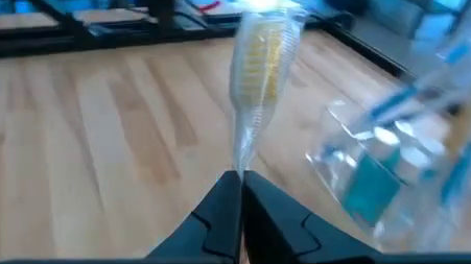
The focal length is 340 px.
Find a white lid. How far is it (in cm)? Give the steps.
Position in the image: (415, 160)
Edge pixels: (400, 177), (420, 150)
Span in pixels = √((420 - 400)² + (177 - 150)²) = 34 px
True span ≈ 2.9 cm
Distance = focal length · true span / span in pixels = 340 · 2.9 / 34 = 29.0 cm
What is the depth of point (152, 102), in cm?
47.1
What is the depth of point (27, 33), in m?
0.552
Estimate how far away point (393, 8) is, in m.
3.064
